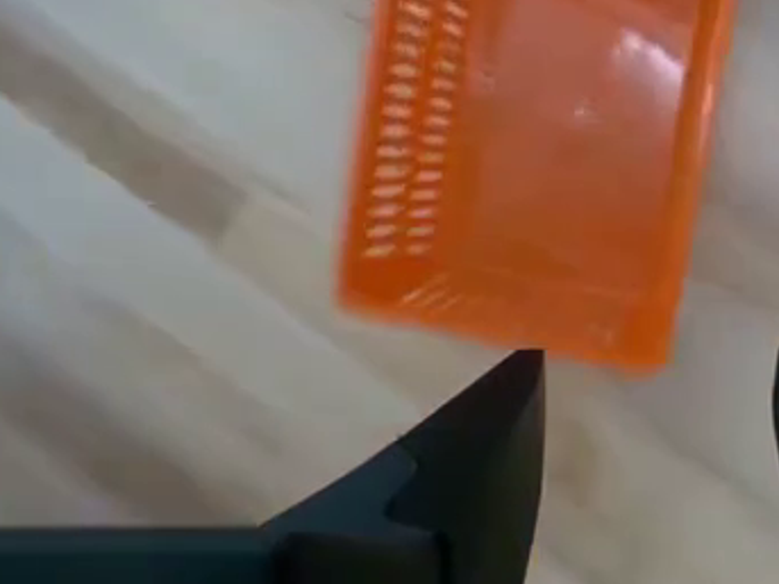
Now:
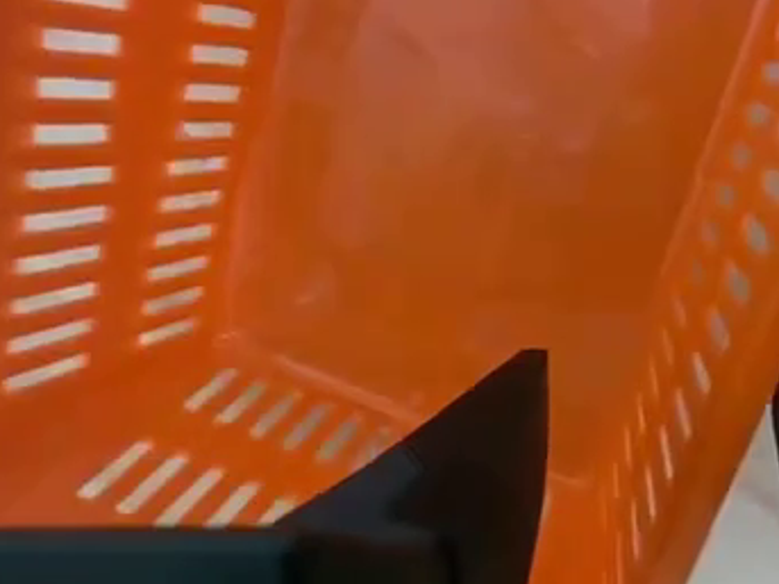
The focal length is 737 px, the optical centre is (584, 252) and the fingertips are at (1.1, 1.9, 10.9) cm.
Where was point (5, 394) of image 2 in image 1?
[365, 257]
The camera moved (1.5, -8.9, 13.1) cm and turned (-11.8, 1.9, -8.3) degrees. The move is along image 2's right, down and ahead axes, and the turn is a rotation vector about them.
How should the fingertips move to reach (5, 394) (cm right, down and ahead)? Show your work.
Same point in image 1: (365, 257)
Lens distortion: small
Without the rotation = (365, 257) rotated by (11.8, -1.9, 8.3) degrees = (345, 68)
Shift in x = 345 - 5 = 340 px
Pixels from centre = 345 - 584 = -239 px
Depth = (focal length · move right - pixels from centre · move ahead) / shift = (737 · 1.5 - (-239) · 13.1) / 340 = (1105.5 - (-3130.9)) / 340 = 4236.4 / 340 = 12.5 cm
Right of the camera ≈ -10.0 cm
Down from the camera ≈ 2.4 cm
From the fingertips = (right, down, depth) - fingertips = (-10.0, 2.4, 12.5) - (1.1, 1.9, 10.9) = (-11.1, 0.5, 1.6) cm
Would closing now pinch that exact spot? no
